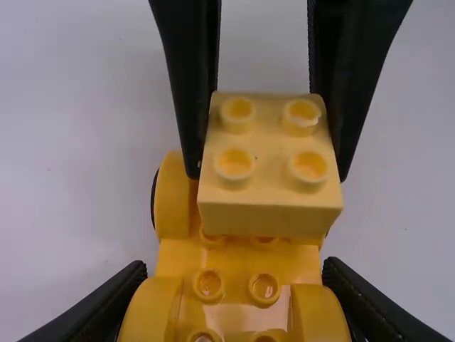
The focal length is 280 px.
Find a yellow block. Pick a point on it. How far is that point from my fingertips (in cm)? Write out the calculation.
Where the fingertips would meet: pixel (235, 274), depth: about 9.5 cm
Yellow block: pixel (269, 182), depth: about 6.4 cm
Forward = object depth - fingertip depth = 6.4 - 9.5 = -3.1 cm
Right of the fingertips: about 0.8 cm
Down from the fingertips: about -3.3 cm
Distance = sqrt(forward^2 + right^2 + down^2) = sqrt((-3.1)^2 + 0.8^2 + (-3.3)^2) = 4.6 cm
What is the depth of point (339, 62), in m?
0.064
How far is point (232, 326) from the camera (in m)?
0.076
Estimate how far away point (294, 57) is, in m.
0.185
